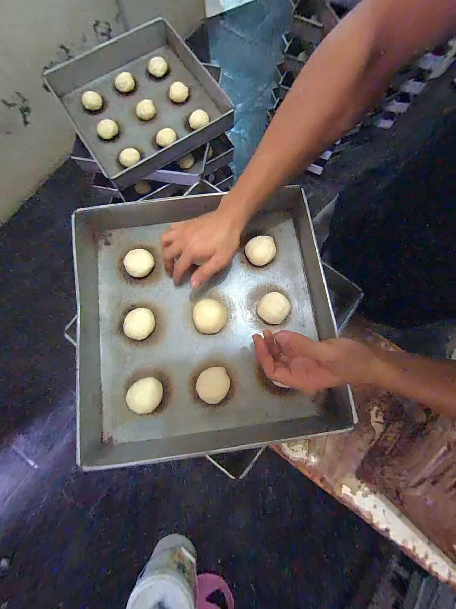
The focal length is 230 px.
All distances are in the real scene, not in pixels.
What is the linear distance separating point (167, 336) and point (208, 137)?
60.6 centimetres

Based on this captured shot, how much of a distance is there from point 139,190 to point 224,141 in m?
0.33

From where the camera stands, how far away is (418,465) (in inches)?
20.48

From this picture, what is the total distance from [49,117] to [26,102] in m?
0.13

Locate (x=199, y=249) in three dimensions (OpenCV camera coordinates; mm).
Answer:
(-45, -85, 355)

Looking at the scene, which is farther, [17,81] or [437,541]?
[17,81]

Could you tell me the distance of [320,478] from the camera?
0.53 metres

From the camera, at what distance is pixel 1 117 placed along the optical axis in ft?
3.95

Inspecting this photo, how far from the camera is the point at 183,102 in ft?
2.38

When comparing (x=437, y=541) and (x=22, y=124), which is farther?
(x=22, y=124)

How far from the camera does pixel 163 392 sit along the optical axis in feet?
1.27

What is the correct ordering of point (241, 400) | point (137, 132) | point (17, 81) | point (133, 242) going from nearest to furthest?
point (241, 400)
point (133, 242)
point (137, 132)
point (17, 81)

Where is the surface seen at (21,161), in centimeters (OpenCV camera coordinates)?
(-127.5, -87.8, 140.4)

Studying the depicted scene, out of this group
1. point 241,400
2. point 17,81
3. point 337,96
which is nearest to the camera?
point 337,96

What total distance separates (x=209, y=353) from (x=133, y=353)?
0.14m

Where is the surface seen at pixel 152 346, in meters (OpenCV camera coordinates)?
(-0.137, 0.076, 0.414)

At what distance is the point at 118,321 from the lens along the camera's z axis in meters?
0.42

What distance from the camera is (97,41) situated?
52.59 inches

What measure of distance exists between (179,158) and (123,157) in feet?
0.53

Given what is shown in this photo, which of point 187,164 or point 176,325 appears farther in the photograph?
point 187,164

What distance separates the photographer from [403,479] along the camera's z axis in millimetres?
511

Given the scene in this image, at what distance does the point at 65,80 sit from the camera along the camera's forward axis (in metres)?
0.71
